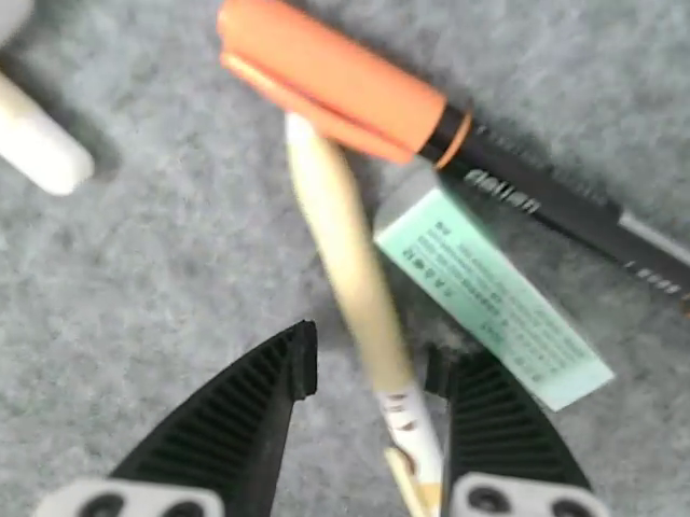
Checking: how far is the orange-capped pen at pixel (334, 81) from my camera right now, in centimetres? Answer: About 8.6 cm from the camera.
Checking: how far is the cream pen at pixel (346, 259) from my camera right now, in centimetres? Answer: About 10.4 cm from the camera.
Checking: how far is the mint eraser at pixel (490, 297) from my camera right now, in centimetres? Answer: About 10.1 cm from the camera.
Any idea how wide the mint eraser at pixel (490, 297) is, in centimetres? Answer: I'd say 1.7 cm.
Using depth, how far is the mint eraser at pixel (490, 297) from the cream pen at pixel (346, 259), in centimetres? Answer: Looks like 3.1 cm.
